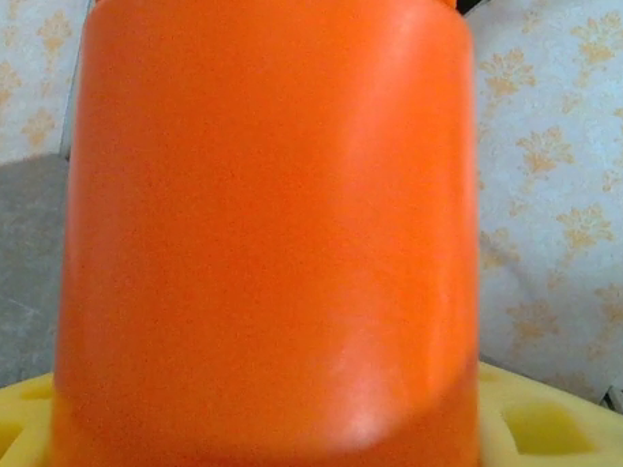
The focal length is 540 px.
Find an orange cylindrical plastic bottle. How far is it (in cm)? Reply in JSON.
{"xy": [266, 351], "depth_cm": 4.9}
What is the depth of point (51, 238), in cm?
52.5
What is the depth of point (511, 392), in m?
0.07
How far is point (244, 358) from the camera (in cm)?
4.9
